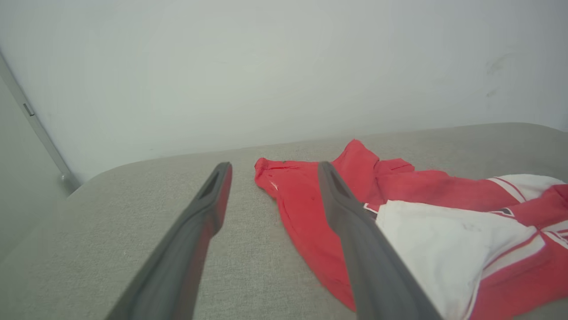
the garment at x=443, y=213 or the point at x=326, y=299 in front: point at x=326, y=299
farthest of the point at x=400, y=109 and the point at x=502, y=248: point at x=400, y=109
more remote of the point at x=153, y=146 and the point at x=491, y=254: point at x=153, y=146
distance from camera to the point at x=246, y=21 (inches): 20.6
the point at x=310, y=223 camera range (inches): 9.9
